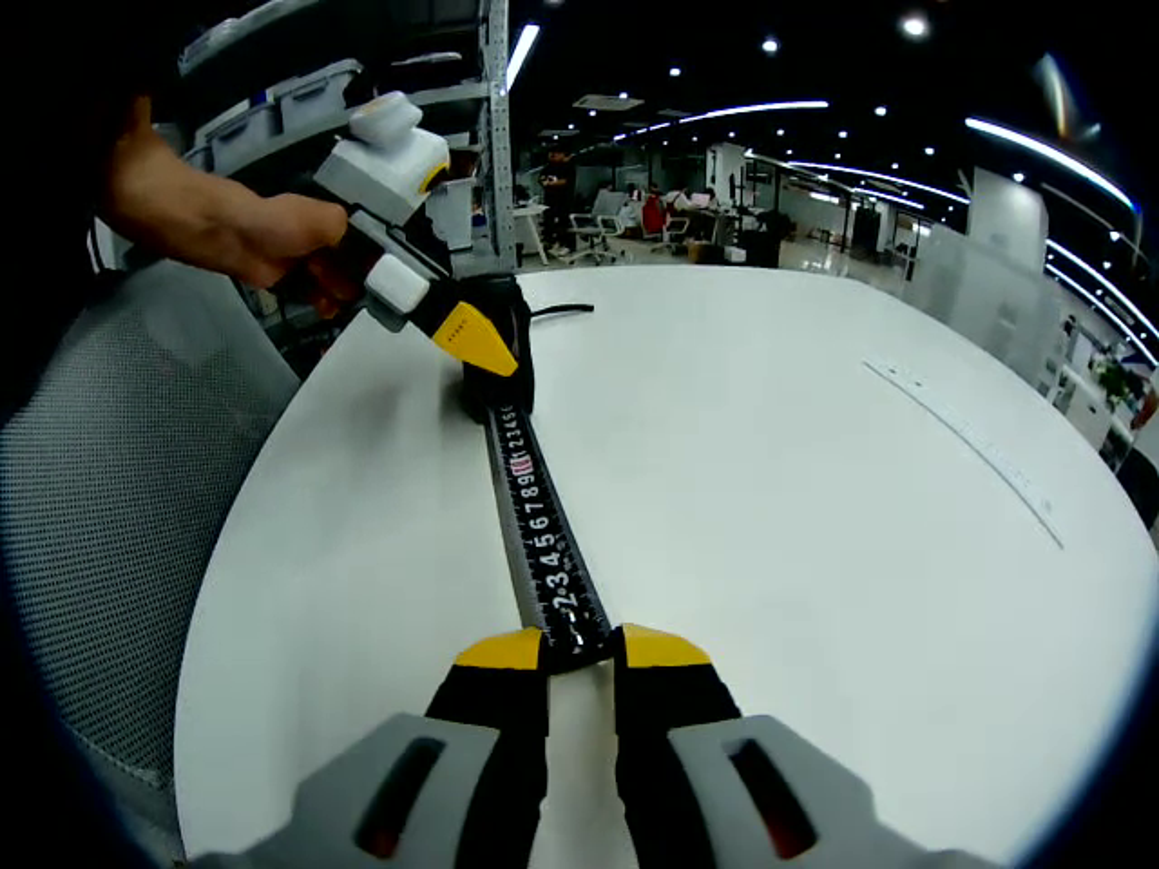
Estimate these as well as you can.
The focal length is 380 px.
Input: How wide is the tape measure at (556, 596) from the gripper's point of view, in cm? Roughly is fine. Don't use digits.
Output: Three centimetres.
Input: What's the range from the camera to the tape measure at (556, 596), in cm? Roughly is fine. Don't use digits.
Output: Twelve centimetres.
